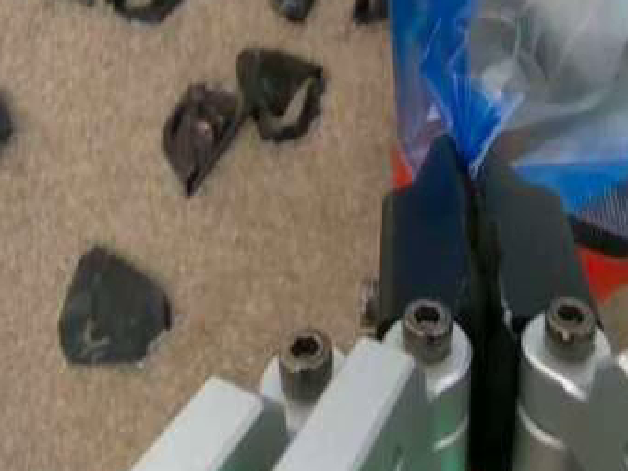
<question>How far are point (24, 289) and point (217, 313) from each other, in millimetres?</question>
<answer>120 mm.</answer>
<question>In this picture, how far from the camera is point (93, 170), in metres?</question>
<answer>0.433 m.</answer>
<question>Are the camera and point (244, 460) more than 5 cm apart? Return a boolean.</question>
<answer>True</answer>
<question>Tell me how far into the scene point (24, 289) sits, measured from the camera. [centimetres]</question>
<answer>41.3 cm.</answer>
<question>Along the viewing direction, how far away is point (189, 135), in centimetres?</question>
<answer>43.8 cm.</answer>
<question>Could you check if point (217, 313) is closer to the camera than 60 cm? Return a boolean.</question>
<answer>True</answer>
